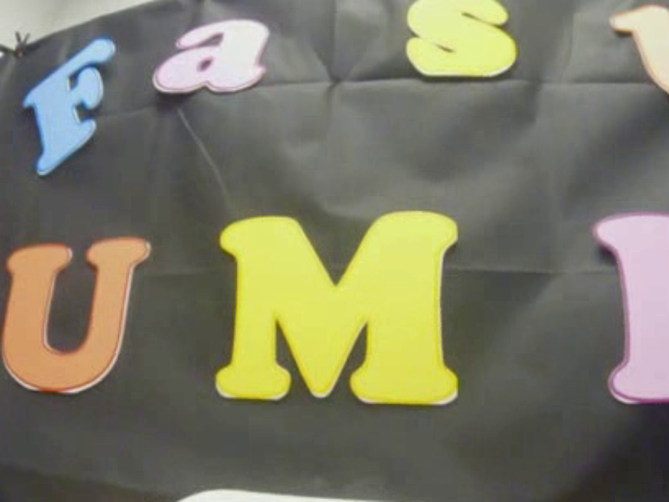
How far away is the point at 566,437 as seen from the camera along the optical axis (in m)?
0.60

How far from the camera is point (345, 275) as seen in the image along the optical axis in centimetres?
75.8

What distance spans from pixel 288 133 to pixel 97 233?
0.39 meters

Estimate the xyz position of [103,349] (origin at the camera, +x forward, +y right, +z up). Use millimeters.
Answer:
(787, -381, -165)

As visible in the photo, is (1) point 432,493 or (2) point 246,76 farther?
(2) point 246,76

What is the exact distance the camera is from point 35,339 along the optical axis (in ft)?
2.65

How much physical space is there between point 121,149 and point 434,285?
0.65 metres

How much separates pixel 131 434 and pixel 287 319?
32.2 centimetres

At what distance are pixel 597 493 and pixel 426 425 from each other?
0.888 feet

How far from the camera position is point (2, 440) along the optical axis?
0.75 metres

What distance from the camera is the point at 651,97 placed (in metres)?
0.72

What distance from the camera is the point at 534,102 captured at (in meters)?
0.79

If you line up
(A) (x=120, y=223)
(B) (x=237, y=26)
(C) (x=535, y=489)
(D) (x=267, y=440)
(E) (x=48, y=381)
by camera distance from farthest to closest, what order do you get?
1. (B) (x=237, y=26)
2. (A) (x=120, y=223)
3. (E) (x=48, y=381)
4. (D) (x=267, y=440)
5. (C) (x=535, y=489)

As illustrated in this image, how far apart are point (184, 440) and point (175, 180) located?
0.50 m

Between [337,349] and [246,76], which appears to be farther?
[246,76]

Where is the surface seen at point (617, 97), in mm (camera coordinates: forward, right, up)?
(742, 453, 324)

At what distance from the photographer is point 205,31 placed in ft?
3.30

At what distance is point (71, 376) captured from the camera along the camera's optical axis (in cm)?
77.3

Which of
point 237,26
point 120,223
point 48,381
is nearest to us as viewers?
point 48,381

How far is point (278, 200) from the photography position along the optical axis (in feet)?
2.70

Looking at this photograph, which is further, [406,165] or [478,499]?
[406,165]

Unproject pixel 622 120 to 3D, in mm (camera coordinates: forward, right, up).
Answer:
(729, 450, 272)

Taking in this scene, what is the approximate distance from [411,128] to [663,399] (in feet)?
1.95
